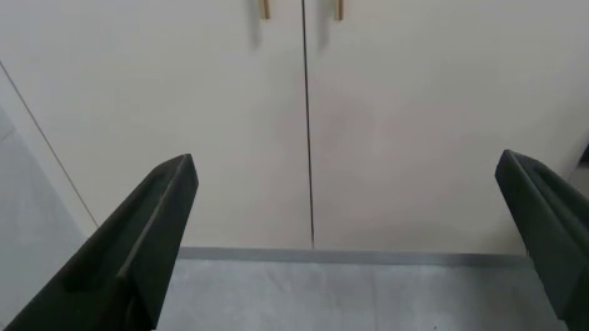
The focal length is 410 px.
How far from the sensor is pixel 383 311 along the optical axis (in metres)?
0.772

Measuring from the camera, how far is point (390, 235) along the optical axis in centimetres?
71.6

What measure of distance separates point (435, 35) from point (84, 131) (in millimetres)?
507

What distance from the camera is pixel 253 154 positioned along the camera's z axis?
61.4 cm

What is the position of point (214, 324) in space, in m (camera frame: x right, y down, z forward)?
(-0.154, 0.305, 0.774)

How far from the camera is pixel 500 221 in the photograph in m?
0.672

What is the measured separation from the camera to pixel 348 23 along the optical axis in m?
0.473

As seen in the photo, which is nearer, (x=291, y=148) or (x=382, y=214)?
(x=291, y=148)

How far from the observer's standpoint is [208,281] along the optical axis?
84.3 cm

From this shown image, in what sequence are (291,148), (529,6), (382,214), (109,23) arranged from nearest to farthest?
1. (529,6)
2. (109,23)
3. (291,148)
4. (382,214)

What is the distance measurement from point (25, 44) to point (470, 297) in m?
0.846

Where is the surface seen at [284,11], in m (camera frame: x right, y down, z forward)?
(-0.011, -0.175, 0.471)

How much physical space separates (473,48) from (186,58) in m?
0.351

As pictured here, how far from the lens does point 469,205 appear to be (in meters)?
0.652

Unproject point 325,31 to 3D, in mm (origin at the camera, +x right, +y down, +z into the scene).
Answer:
(37, -157, 482)

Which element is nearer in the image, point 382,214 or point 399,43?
point 399,43

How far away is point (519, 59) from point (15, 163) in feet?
2.350

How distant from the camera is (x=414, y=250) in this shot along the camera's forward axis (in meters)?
0.739

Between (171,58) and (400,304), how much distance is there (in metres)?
0.606

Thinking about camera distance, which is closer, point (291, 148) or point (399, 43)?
point (399, 43)

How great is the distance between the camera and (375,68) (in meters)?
0.506

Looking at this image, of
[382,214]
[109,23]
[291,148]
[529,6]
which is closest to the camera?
[529,6]

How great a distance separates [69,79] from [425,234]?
0.601 meters
